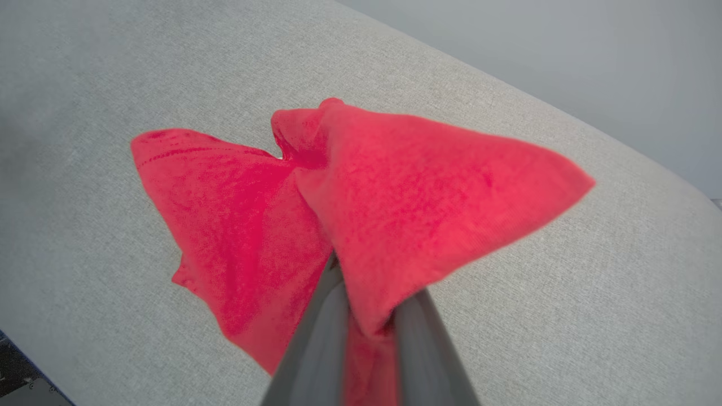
**Question:** From point column 158, row 282, how far is point column 128, row 261? Measure in cm.
**Answer:** 3.4 centimeters.

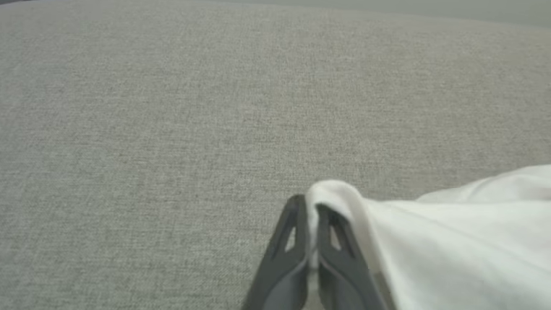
**Question:** From point column 184, row 226, how far is point column 4, row 89? Measure in cm.
**Answer:** 16.4 centimeters.

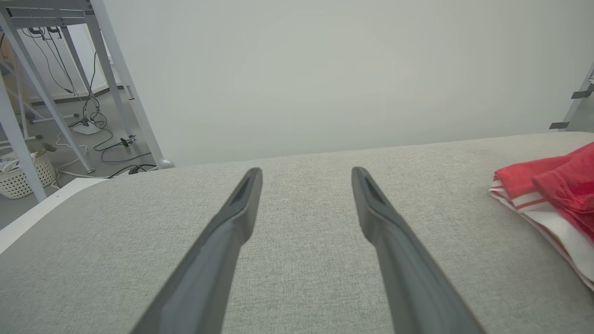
**Question:** From point column 520, row 112, how far is point column 239, row 314? Measure in cm.
**Answer:** 82.1 centimeters.

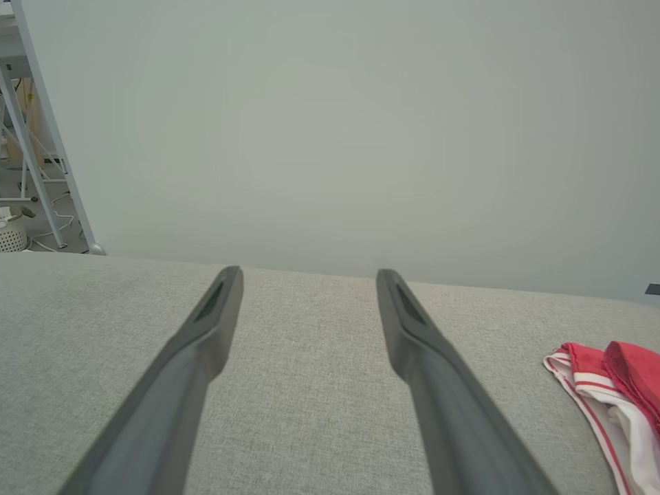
**Question:** From the garment located at column 648, row 413, how far is point column 265, row 453? Measure in cm.
**Answer:** 25.7 centimeters.

